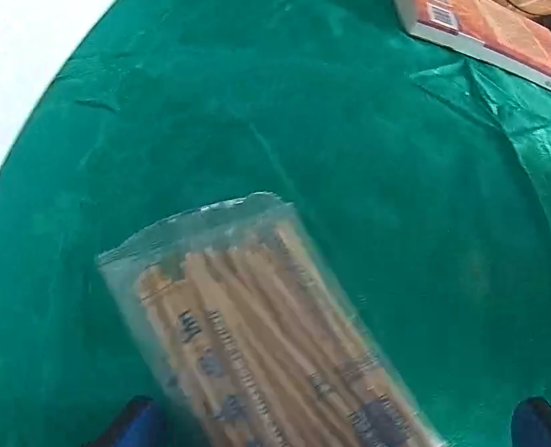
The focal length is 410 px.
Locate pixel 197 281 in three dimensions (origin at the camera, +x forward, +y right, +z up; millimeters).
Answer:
(125, -25, -17)

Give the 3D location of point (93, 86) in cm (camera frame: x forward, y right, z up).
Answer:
(20.2, -10.2, 7.7)

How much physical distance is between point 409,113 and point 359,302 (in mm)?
135

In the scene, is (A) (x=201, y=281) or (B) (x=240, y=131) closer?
(A) (x=201, y=281)

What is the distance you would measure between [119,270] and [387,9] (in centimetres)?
33.3

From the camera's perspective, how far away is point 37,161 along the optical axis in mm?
166

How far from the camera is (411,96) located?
0.789 feet

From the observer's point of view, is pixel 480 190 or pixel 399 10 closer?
pixel 480 190

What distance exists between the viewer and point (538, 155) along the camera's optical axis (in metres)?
0.233

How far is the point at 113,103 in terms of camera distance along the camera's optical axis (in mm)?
195

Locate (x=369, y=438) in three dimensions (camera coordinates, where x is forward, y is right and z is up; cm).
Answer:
(9.5, 2.4, -5.6)

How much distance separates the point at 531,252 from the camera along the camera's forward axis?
176 mm

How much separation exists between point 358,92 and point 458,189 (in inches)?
3.32

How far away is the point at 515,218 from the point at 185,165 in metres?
0.166

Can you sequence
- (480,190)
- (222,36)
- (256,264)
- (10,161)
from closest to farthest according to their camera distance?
(256,264) < (10,161) < (480,190) < (222,36)

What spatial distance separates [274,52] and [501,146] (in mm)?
155

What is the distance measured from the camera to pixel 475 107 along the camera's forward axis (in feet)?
0.824

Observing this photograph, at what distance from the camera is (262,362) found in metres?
0.109

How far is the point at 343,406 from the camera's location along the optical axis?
10.1cm

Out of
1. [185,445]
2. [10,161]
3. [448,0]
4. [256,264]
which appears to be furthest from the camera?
[448,0]

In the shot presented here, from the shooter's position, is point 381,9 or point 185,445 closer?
point 185,445

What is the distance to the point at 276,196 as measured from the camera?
167 millimetres

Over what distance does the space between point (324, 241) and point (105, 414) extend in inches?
4.02
